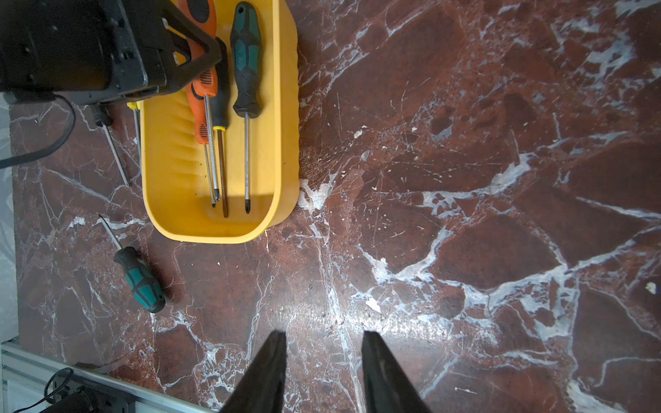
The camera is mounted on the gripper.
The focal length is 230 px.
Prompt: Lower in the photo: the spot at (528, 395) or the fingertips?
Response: the spot at (528, 395)

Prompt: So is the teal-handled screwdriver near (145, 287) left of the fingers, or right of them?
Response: left

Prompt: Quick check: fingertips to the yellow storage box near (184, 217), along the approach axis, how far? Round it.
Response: 7 inches

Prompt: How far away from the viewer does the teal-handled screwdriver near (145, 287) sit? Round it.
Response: 12 inches

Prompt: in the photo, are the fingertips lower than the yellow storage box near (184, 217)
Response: yes

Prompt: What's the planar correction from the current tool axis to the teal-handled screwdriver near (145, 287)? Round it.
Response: 9 inches to the left, 5 inches down

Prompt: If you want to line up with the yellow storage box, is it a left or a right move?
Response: left

